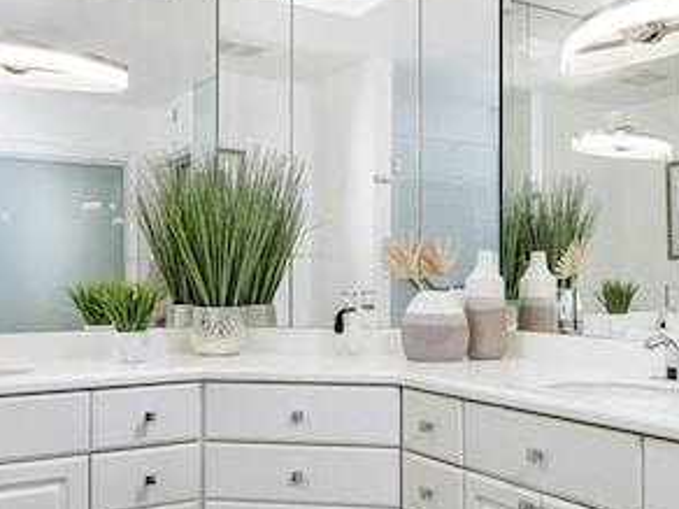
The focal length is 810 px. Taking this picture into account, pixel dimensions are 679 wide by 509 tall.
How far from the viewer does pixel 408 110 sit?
122 inches

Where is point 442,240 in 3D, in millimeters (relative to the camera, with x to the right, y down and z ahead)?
(395, -51, 3024)

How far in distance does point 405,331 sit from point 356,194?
72 centimetres

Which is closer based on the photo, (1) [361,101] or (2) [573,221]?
(2) [573,221]

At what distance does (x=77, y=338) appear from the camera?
296 centimetres

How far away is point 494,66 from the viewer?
2933 millimetres

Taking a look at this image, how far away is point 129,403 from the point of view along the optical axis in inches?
96.7

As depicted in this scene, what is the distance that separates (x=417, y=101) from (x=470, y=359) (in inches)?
40.6

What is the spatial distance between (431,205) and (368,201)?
0.25m

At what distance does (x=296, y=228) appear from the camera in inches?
121

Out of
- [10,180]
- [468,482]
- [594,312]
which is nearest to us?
[468,482]

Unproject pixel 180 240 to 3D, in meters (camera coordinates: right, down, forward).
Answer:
(-0.54, -0.04, 2.92)

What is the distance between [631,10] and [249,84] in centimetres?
151

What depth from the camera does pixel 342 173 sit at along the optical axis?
3.18 m

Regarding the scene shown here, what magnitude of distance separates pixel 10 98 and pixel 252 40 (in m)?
0.87

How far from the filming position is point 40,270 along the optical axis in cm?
294

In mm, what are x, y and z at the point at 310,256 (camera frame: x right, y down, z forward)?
(-101, 13, 3180)

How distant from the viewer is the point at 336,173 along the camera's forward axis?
10.5 ft

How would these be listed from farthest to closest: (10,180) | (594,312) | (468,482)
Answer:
(10,180)
(594,312)
(468,482)

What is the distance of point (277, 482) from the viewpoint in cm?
246

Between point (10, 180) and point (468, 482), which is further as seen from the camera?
point (10, 180)

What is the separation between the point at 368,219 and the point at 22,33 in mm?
1317

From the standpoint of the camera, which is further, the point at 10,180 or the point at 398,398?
the point at 10,180
